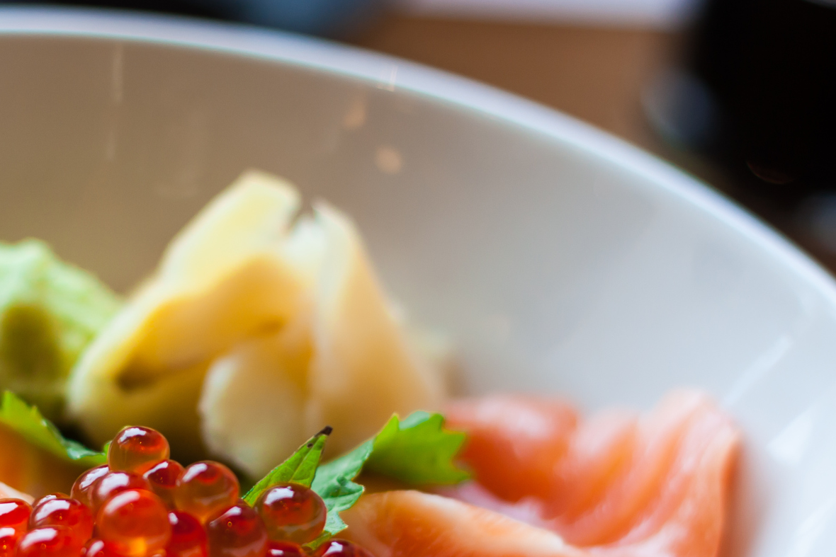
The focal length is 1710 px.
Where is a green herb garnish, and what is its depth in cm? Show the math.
Pixel: (377, 456)
Opposite edges: (244, 495), (464, 441)
Apparent span = sqrt((464 - 244)**2 + (495 - 441)**2) = 227 px
True span ~ 2.8 cm
Distance from the camera = focal length * true span / apparent span = 1710 * 2.8 / 227 = 21.1 cm
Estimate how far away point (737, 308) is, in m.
0.225
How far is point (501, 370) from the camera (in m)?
0.248
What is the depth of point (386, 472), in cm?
21.2
